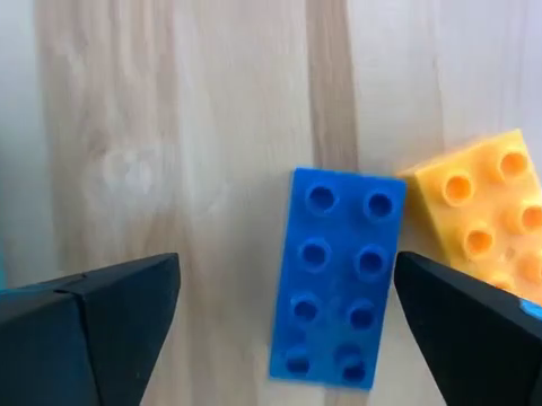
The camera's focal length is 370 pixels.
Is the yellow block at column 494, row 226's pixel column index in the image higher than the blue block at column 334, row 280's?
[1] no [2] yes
2

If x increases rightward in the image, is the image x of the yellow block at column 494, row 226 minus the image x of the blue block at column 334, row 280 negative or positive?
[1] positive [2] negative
1

